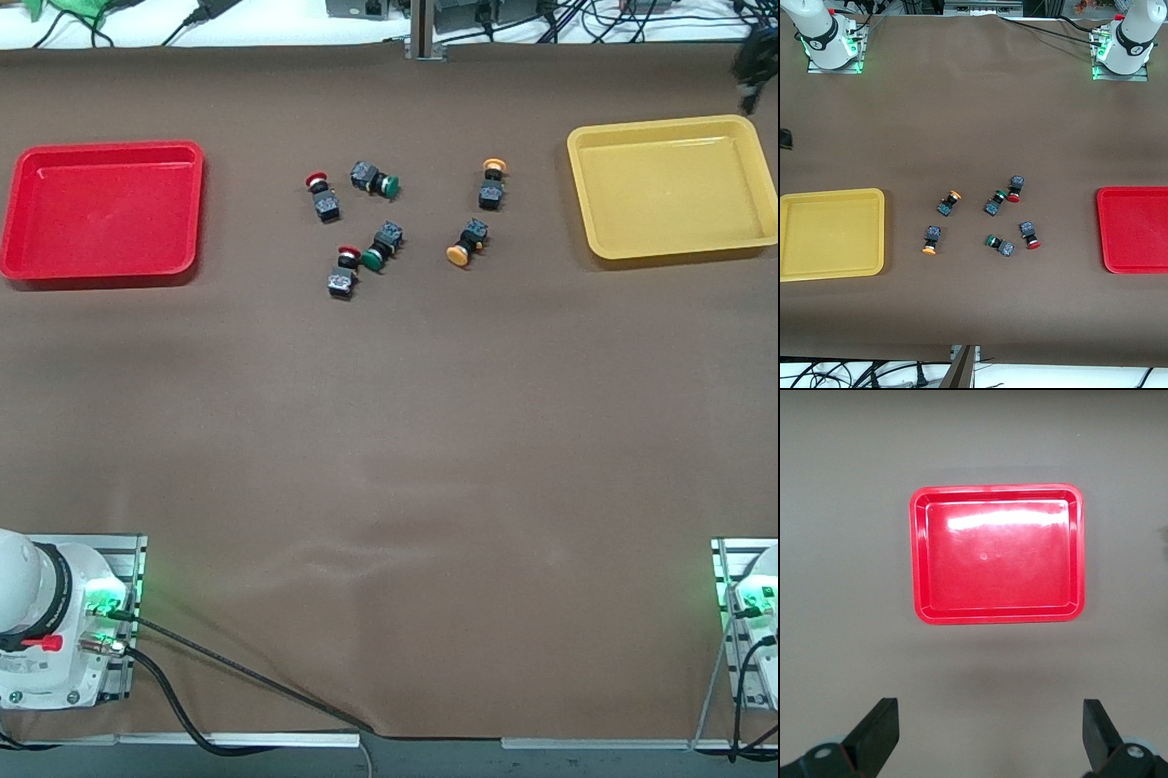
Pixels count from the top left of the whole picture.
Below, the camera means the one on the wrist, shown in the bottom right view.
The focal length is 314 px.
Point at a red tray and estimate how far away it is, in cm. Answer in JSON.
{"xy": [996, 554], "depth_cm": 62.8}
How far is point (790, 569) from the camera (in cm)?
62.9
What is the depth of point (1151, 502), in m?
0.624
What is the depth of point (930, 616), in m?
0.613
